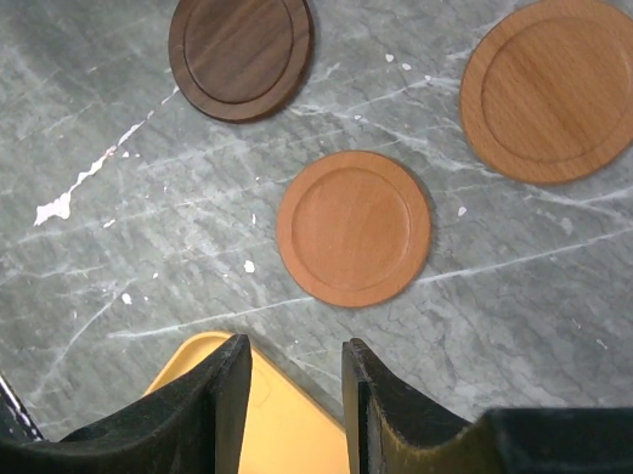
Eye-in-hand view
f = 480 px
In which lateral direction, left or right, does the brown coaster at (557, 84) sit relative to the gripper?
Answer:
right
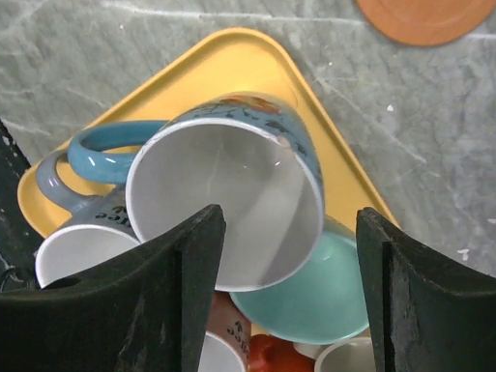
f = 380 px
In which lateral direction, left or right, does the teal cup at (314, 308) sit relative to the gripper?
Answer:
right
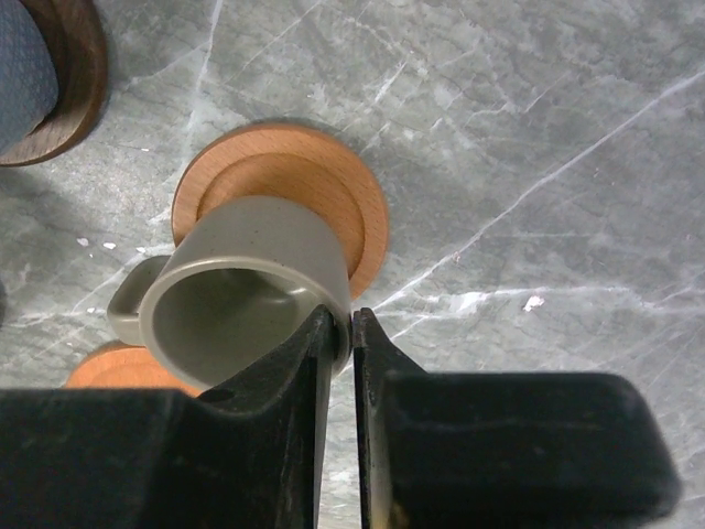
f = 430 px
In which lateral direction, left or right, does the grey cup at (214, 305) sit relative to the gripper?
Answer:
left
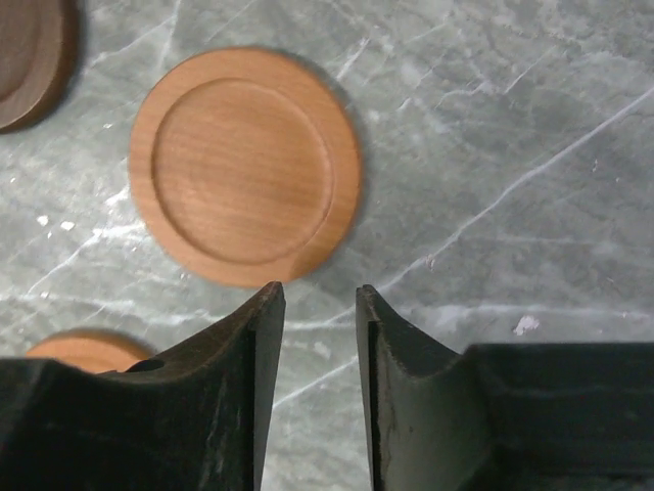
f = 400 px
In which lateral direction, left or right, does the orange coaster at (246, 158) sit relative to the gripper?
Answer:
left
